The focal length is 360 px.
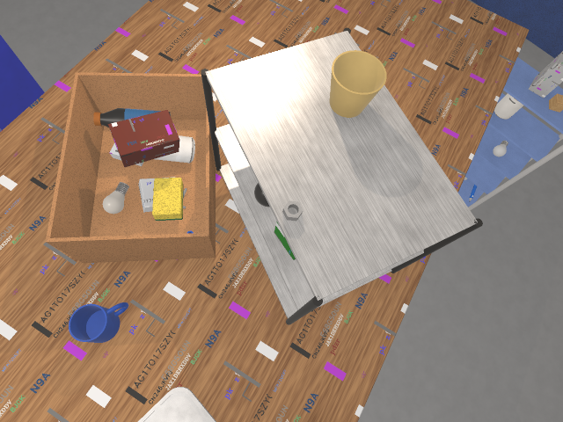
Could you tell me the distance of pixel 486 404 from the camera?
1.624m

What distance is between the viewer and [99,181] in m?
0.902

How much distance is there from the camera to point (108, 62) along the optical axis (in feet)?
3.417

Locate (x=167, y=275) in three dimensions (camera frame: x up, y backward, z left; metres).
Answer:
(-0.150, -0.836, 0.264)

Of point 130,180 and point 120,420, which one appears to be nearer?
point 120,420

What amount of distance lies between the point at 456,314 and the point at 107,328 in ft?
5.305

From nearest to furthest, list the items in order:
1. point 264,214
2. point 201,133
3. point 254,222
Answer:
point 264,214
point 254,222
point 201,133

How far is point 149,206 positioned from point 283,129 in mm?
407

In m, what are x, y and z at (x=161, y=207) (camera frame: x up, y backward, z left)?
(0.007, -0.797, 0.266)

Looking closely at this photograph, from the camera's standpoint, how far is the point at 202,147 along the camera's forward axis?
0.965 m

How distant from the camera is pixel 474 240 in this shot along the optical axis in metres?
1.919

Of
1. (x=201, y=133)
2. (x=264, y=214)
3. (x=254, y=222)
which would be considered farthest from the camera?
(x=201, y=133)

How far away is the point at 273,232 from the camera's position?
0.708 m

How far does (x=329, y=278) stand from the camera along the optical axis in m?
0.510

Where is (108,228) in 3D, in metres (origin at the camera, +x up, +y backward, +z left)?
(-0.041, -0.861, 0.413)

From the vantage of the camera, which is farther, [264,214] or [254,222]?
[254,222]

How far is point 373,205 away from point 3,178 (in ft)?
2.926

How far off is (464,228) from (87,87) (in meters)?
0.860

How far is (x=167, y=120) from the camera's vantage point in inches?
29.89

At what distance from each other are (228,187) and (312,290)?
19.21 inches

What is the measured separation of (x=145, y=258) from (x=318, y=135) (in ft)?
1.620

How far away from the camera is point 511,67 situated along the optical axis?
1.186m

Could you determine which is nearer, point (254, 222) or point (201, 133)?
point (254, 222)
